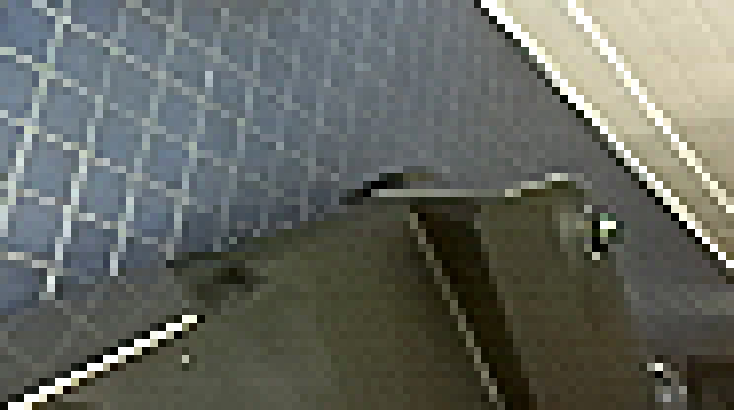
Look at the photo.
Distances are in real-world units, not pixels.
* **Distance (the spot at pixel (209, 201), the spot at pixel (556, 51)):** 0.792 meters.
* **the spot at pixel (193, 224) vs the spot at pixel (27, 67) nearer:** The spot at pixel (27, 67).
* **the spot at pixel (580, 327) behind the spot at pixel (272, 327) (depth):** 0.258 meters.
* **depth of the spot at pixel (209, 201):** 0.652 meters.
